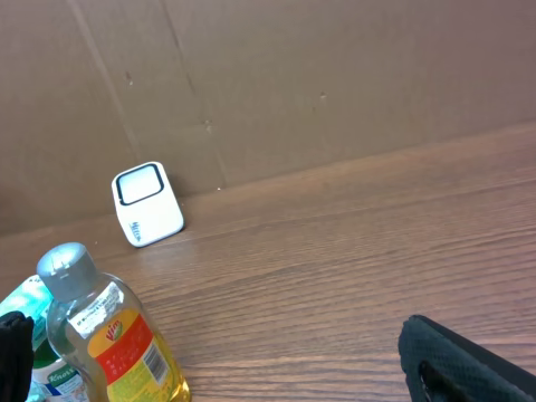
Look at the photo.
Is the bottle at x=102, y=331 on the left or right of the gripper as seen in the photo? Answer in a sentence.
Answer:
Horizontally, the bottle at x=102, y=331 is offset from the gripper to the left.
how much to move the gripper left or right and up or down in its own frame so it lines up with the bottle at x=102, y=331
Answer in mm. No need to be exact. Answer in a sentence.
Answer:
To center the bottle at x=102, y=331 on the tool axis, the gripper moves 78 millimeters left and 97 millimeters down.
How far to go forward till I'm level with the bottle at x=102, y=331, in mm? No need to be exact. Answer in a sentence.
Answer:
The approach-axis offset between the TCP and the bottle at x=102, y=331 is 98 millimeters.
